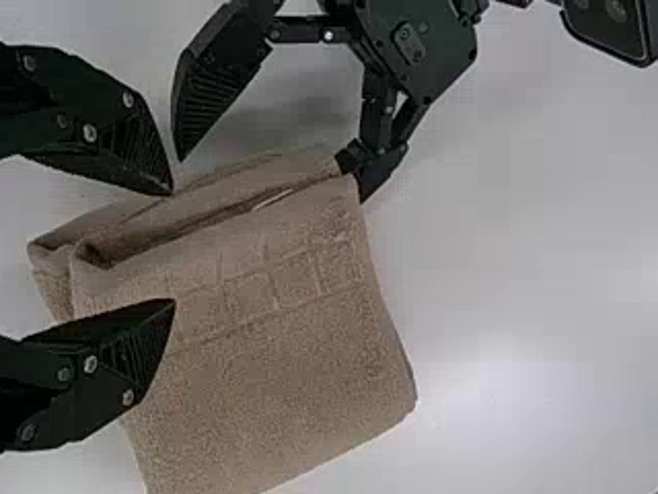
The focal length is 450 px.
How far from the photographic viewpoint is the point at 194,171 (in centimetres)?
27.9

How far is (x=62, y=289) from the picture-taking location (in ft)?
0.773

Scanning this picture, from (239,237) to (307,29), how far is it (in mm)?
116

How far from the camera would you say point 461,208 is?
1.171 ft

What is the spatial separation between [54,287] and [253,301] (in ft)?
0.348

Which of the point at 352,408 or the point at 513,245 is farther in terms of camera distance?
the point at 513,245

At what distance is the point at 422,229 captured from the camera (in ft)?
1.134

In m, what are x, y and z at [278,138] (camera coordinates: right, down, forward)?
(-0.033, -0.072, 0.296)

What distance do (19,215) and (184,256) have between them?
95mm

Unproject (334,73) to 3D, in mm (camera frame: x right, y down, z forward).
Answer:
(4, -119, 305)

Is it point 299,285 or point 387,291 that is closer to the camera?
point 299,285

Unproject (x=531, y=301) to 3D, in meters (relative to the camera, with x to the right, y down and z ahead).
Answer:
(0.180, 0.048, 0.396)

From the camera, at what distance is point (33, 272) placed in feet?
0.767

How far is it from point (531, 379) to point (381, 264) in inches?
7.71

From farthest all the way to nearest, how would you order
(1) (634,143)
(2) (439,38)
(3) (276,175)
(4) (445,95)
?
(1) (634,143), (4) (445,95), (3) (276,175), (2) (439,38)

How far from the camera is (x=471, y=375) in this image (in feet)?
1.250

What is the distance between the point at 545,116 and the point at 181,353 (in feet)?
1.122

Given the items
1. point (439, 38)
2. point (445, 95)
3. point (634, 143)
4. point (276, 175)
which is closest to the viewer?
point (439, 38)

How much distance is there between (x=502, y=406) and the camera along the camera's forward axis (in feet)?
1.305

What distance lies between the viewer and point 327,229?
10.81 inches

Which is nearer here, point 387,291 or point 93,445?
point 93,445

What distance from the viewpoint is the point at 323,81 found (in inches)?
11.93

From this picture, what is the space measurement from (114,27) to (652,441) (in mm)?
628
